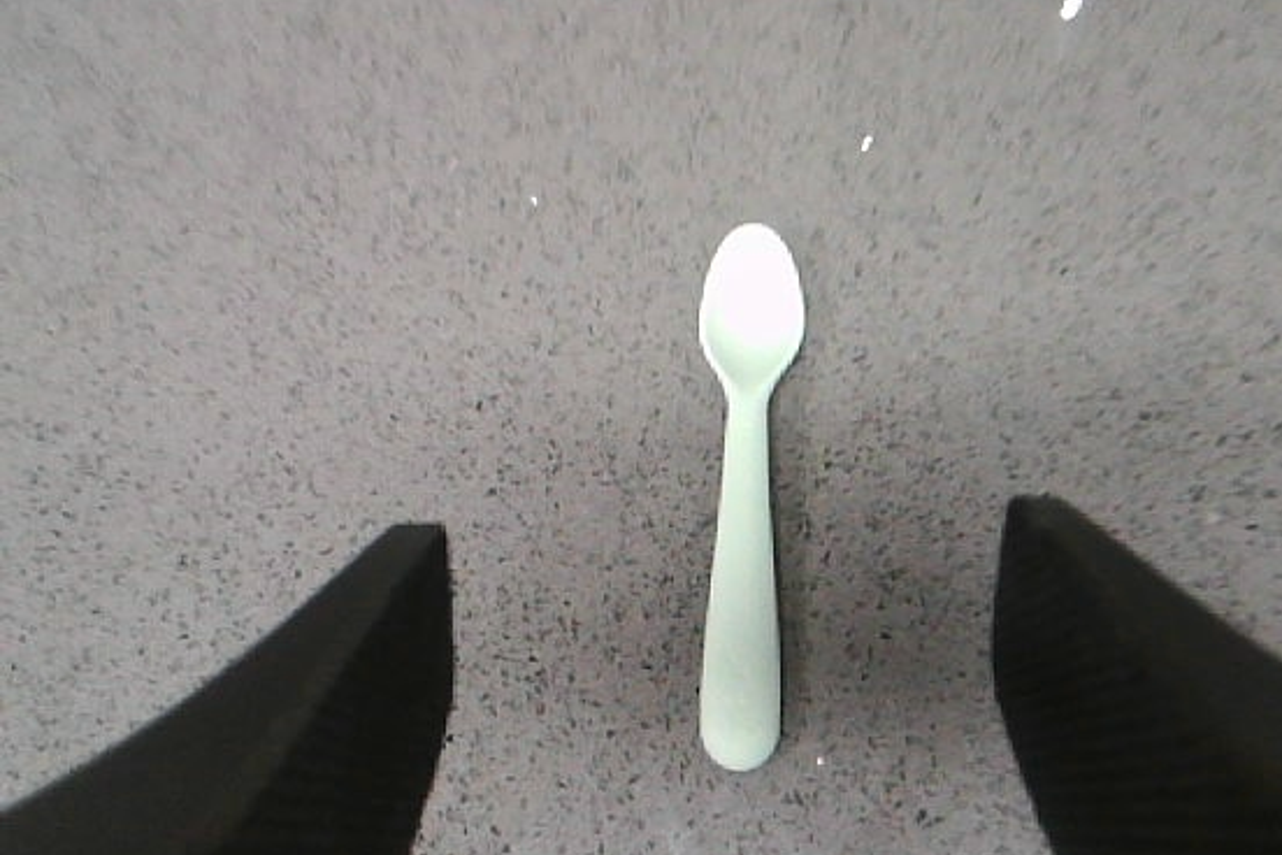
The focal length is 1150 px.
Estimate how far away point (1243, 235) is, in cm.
36.5
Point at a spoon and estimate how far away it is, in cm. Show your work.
Location: (751, 321)
Edge pixels: (752, 224), (752, 767)
Size in pixels = 767 − 224 = 543 px
Actual size ≈ 16.2 cm
Distance from the camera = focal length × actual size / size in pixels = 1150 × 16.2 / 543 = 34.3 cm
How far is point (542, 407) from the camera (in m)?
0.37
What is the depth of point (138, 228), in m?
0.42
